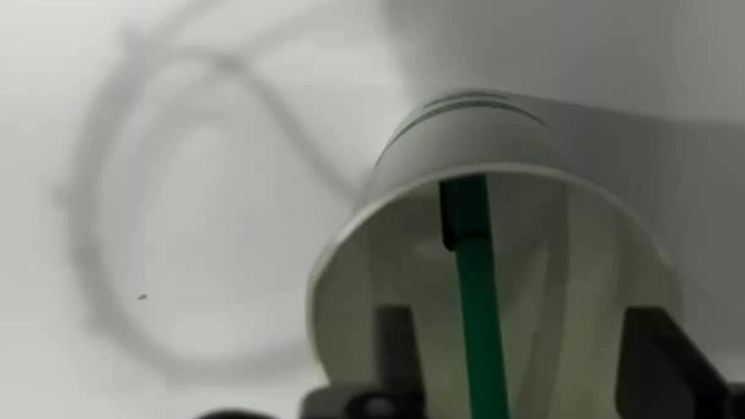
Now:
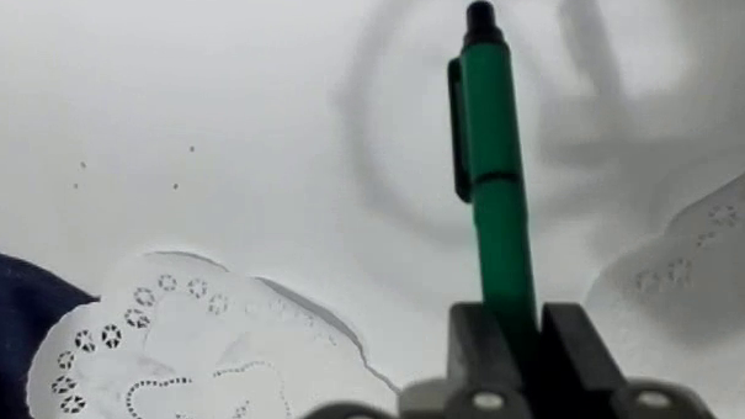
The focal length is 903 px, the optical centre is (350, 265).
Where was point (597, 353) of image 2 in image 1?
on the gripper
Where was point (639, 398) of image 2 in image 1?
on the gripper
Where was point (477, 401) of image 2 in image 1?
on the gripper
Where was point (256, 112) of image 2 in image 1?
out of view
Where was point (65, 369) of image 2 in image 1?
out of view
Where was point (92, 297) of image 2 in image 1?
out of view
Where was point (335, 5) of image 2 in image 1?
out of view
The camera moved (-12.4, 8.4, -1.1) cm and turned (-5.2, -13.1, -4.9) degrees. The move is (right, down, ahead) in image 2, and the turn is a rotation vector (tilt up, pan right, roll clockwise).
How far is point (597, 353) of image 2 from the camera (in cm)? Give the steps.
Same point in image 1: it moves with the camera, so can't triangulate
Depth by eye ≈ 14.7 cm
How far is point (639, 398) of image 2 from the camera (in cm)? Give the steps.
Same point in image 1: it moves with the camera, so can't triangulate
Depth by eye ≈ 12.9 cm
